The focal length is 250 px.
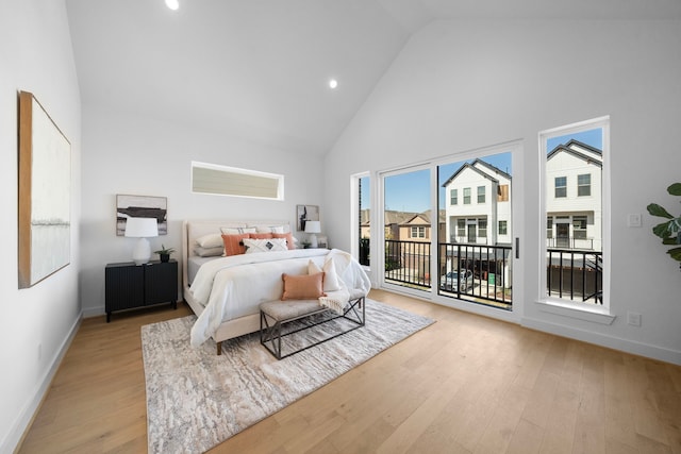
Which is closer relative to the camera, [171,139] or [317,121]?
[171,139]

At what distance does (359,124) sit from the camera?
4781 mm

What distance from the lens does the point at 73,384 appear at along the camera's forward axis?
186cm

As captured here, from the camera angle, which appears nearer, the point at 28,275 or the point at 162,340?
the point at 28,275

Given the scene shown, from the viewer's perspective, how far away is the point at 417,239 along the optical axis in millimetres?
4402

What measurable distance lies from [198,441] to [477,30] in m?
4.78

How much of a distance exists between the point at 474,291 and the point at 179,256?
4378 millimetres

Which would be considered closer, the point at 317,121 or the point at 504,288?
the point at 504,288

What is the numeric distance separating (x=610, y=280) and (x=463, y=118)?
237 cm

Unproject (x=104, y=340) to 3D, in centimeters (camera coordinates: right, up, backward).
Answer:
(-237, -115, -255)

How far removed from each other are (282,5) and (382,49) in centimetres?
162

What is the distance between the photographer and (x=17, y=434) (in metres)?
1.36

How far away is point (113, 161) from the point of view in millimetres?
3342

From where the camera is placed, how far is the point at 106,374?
78.3 inches

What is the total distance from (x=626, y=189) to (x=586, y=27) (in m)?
1.63

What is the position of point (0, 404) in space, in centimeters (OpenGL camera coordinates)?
(-163, -85, -122)

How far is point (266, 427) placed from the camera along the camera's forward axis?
4.82 feet

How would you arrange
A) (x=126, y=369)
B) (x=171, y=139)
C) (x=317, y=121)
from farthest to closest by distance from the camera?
(x=317, y=121) > (x=171, y=139) > (x=126, y=369)

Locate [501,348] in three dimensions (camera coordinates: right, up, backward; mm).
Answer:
(1523, -1146, -2396)

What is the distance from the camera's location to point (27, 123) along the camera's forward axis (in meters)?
1.46

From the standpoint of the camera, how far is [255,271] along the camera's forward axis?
243 cm

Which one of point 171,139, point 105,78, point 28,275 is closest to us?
point 28,275

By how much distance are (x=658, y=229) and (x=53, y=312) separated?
4.89 m
